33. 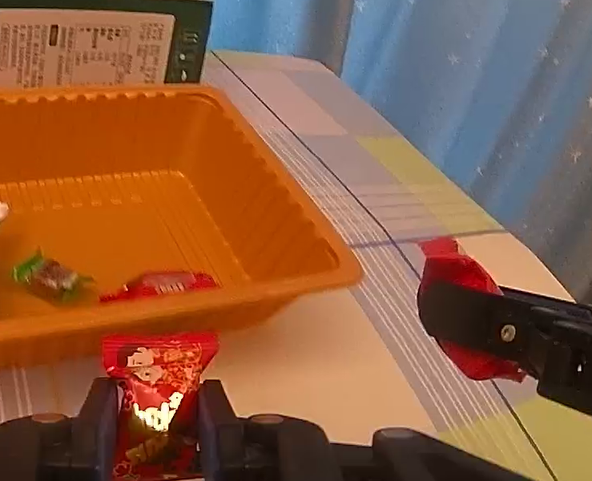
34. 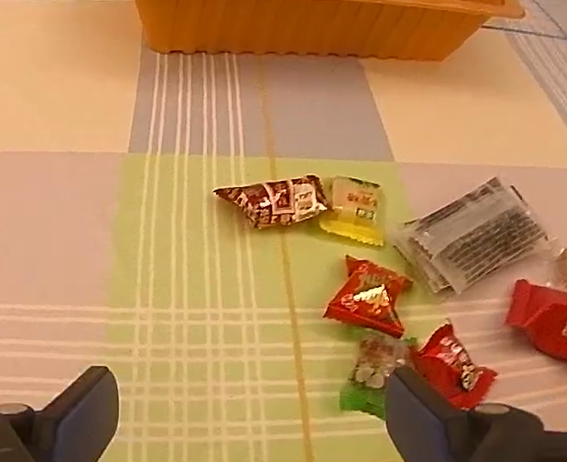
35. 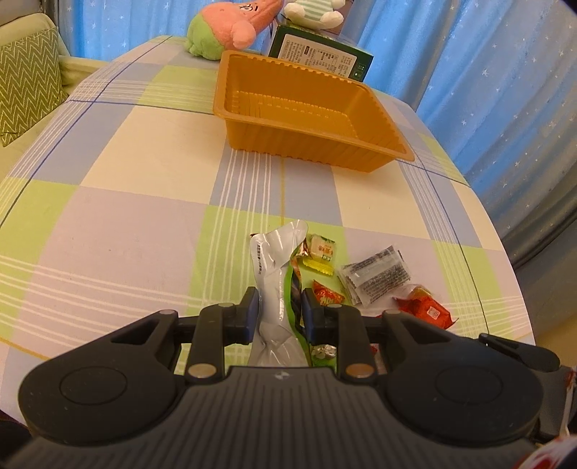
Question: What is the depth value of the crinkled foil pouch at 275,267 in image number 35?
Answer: 145 millimeters

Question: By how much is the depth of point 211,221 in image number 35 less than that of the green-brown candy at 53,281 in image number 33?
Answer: 76 millimeters

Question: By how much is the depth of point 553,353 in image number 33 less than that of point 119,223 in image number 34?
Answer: 143 millimeters

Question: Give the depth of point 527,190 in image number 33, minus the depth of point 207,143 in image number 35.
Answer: 844 millimeters

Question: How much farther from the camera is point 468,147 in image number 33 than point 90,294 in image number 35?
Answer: 883 millimeters

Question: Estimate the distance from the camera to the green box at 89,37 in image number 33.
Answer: 443 millimeters

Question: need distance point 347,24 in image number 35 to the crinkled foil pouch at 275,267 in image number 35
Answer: 764 millimeters

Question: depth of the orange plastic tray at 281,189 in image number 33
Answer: 391 millimeters

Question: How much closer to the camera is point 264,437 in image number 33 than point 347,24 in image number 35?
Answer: 483 millimeters

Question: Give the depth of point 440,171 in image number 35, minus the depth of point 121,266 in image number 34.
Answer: 208 millimeters

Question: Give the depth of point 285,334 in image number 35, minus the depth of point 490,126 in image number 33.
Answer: -921 millimeters

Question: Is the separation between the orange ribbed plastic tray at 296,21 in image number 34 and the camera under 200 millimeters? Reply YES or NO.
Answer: NO

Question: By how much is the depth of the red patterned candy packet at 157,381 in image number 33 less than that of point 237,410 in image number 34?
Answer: 92 millimeters

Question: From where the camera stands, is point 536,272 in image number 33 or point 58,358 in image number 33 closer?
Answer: point 58,358 in image number 33

